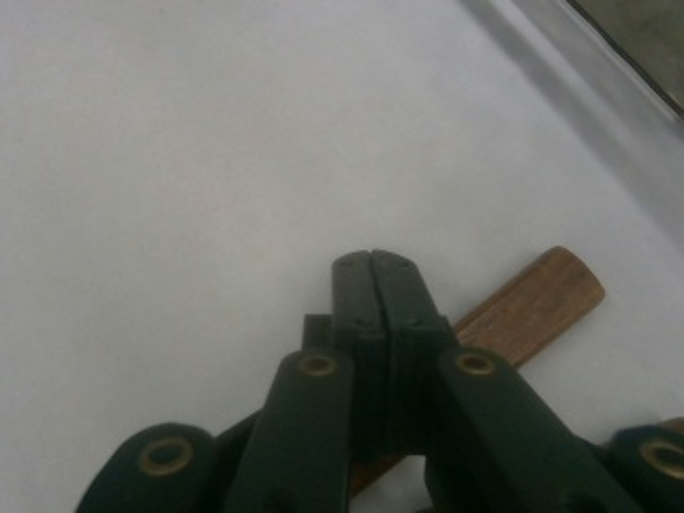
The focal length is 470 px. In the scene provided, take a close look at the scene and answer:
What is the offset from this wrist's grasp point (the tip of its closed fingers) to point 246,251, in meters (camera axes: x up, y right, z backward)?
(0.008, -0.030, -0.007)

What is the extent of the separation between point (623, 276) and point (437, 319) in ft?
0.220

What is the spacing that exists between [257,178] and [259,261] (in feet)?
0.077

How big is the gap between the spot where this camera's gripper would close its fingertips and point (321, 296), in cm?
1.2

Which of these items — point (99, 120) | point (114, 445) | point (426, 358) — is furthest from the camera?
point (99, 120)

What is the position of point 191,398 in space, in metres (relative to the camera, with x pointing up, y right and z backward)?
(-0.034, -0.036, -0.109)

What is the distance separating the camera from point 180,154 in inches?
5.01

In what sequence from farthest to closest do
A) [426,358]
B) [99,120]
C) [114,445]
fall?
1. [99,120]
2. [114,445]
3. [426,358]

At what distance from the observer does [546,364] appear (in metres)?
0.111

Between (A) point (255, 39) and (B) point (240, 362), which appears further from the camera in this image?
(A) point (255, 39)

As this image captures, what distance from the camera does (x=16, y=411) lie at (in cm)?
10.9

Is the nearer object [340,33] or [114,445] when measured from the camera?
[114,445]

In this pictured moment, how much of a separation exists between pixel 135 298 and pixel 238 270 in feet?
0.088

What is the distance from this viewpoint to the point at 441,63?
0.440 feet

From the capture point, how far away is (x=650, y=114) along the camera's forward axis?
0.129 m

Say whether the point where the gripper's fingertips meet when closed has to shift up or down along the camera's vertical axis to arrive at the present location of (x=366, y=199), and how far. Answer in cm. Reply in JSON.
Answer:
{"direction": "up", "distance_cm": 2.1}

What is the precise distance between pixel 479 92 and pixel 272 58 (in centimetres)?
6.0

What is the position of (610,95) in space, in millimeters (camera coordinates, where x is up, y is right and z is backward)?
(45, 74, -131)

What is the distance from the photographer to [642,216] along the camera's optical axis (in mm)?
121

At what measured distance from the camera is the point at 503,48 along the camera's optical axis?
13.5 cm

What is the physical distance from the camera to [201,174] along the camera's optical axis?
4.94 inches

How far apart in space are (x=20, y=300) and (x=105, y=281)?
0.022 m

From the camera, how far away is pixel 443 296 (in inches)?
4.55

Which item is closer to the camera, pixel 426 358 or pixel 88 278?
pixel 426 358

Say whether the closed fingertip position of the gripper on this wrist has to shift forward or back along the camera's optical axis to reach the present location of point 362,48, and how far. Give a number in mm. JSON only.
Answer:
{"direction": "forward", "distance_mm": 23}

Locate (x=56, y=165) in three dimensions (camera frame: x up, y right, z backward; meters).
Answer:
(0.025, -0.080, -0.127)

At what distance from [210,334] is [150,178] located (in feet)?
0.153
